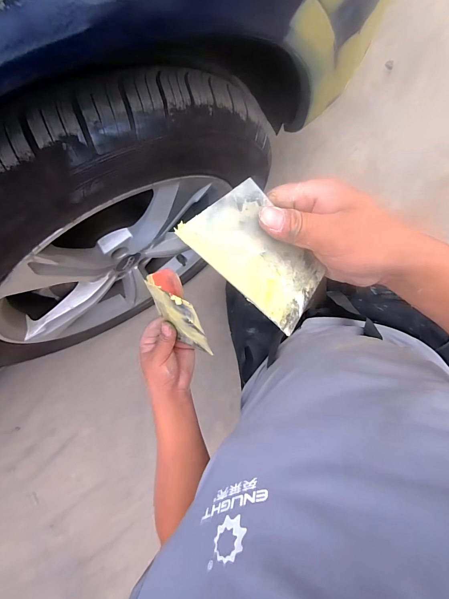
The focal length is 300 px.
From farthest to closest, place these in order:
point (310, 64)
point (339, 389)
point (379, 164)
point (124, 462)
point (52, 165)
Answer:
point (124, 462) > point (379, 164) > point (310, 64) > point (339, 389) > point (52, 165)

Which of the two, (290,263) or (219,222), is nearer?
(219,222)

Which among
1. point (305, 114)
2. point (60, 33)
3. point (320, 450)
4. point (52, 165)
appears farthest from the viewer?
point (305, 114)

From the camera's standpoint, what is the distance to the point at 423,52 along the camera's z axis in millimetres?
894

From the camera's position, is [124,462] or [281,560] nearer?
[281,560]

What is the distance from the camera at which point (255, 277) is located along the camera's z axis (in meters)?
0.24

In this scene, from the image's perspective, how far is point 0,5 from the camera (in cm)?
14.7

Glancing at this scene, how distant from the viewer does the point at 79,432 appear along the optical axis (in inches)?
41.99

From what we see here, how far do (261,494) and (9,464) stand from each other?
133.9 cm

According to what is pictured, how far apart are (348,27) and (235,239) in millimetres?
367

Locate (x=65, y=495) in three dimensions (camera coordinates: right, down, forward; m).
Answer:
(-0.584, 0.721, 1.101)

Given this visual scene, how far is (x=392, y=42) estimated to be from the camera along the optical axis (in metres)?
0.92

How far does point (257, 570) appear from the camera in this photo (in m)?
0.20

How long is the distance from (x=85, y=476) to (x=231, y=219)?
122.0 centimetres

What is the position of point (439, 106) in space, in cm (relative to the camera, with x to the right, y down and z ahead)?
(61.6, -55.4, 85.8)

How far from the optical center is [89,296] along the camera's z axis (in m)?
0.62

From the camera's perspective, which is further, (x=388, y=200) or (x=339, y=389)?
(x=388, y=200)

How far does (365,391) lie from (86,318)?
679 mm

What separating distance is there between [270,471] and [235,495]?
0.122 ft

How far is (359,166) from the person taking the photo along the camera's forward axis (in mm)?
913

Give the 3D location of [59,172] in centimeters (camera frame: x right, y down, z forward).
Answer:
(-15.9, -12.3, 29.0)

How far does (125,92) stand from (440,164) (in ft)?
3.06

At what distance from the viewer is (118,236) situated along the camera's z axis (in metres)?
0.55
